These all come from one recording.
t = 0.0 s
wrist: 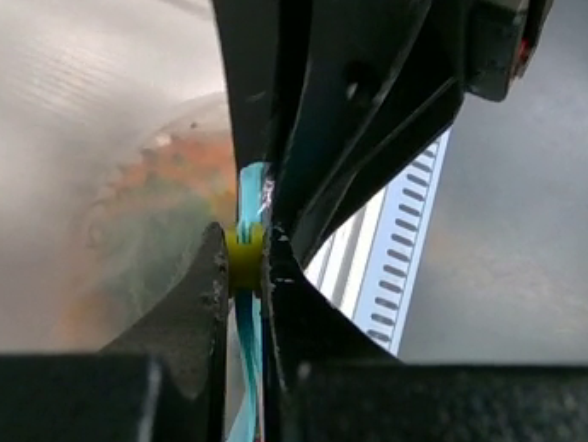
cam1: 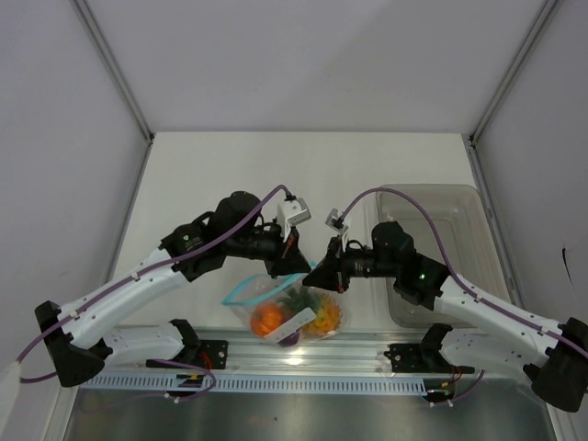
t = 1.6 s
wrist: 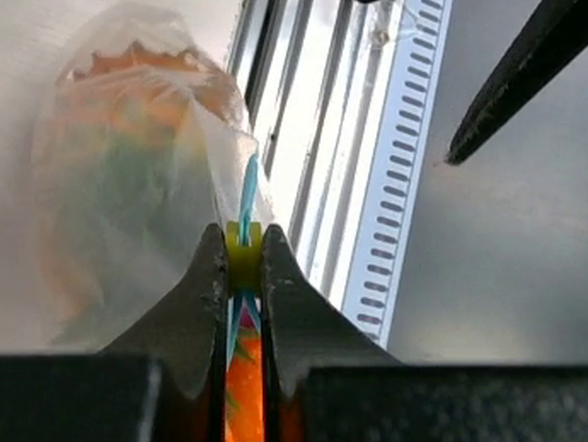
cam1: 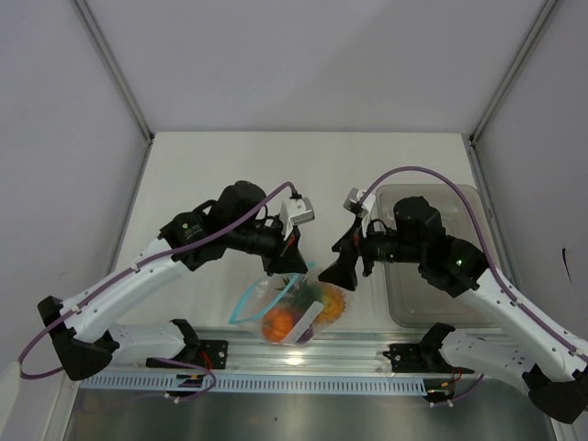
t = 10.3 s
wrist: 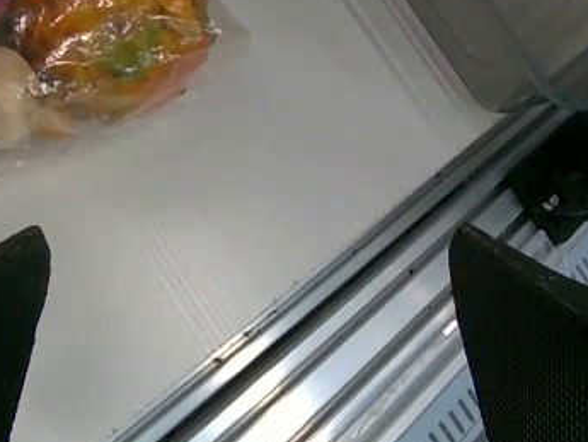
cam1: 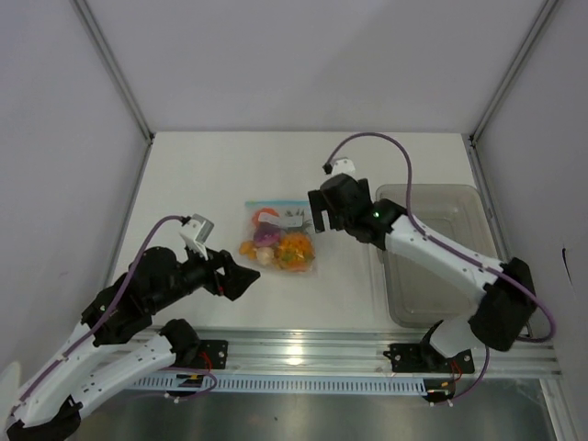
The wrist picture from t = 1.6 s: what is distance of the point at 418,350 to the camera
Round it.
0.47 m.
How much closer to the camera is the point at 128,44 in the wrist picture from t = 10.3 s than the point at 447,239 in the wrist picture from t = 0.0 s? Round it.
0.17 m.
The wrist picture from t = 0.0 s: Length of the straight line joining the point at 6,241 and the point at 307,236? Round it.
0.25 m.
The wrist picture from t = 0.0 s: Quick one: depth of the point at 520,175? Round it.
0.52 m.
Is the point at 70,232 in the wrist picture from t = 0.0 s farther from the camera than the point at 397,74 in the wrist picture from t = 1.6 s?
No.
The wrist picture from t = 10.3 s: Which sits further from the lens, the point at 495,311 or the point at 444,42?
The point at 444,42.
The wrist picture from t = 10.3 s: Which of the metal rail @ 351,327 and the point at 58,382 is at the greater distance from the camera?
The metal rail @ 351,327.
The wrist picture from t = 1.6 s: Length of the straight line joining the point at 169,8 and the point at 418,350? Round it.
0.28 m.
